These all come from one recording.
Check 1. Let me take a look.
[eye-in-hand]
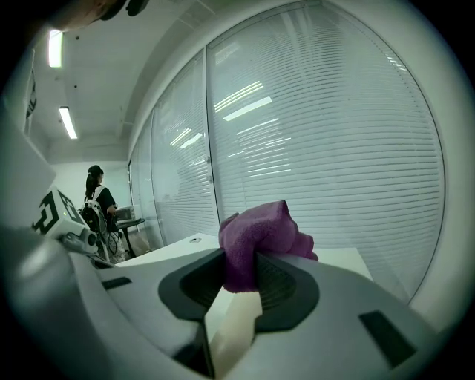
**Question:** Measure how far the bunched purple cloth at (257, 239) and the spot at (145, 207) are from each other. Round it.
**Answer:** 213 cm.

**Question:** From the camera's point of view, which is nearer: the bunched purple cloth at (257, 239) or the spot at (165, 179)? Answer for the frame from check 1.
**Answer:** The bunched purple cloth at (257, 239).

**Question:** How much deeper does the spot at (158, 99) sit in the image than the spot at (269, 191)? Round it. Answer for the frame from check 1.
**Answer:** 65 cm.

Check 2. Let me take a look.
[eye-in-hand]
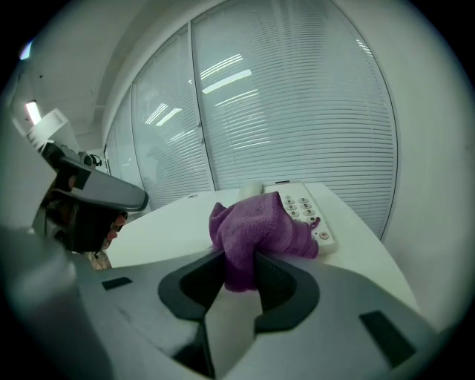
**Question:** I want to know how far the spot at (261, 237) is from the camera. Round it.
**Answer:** 9 cm.

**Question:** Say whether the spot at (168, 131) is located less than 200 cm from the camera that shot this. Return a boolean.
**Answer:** True

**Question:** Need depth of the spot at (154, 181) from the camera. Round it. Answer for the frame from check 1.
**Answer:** 116 cm.

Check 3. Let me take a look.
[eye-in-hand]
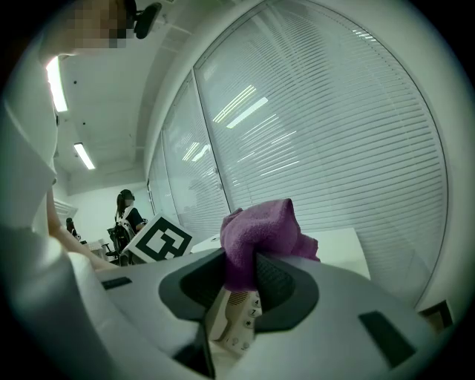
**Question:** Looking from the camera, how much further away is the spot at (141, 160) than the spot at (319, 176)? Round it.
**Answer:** 307 cm.

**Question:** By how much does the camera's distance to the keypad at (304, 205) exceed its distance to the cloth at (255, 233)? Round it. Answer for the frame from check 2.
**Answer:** 11 cm.

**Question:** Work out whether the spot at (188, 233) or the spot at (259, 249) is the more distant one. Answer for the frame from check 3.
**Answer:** The spot at (188, 233).

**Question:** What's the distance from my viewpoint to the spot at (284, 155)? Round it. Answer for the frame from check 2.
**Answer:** 52 cm.

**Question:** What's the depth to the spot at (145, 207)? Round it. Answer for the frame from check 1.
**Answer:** 154 cm.

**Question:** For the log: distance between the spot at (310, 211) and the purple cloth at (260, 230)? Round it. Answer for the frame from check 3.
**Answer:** 44 cm.

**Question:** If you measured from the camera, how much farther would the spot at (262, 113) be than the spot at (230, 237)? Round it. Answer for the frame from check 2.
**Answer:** 39 cm.

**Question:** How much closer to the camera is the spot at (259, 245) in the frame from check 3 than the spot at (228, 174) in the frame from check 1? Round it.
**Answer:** 47 cm.

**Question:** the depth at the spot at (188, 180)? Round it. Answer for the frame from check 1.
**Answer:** 73 cm.

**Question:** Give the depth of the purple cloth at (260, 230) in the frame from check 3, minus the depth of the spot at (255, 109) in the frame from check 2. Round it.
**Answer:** -41 cm.

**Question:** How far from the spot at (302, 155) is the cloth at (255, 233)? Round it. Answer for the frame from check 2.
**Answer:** 53 cm.

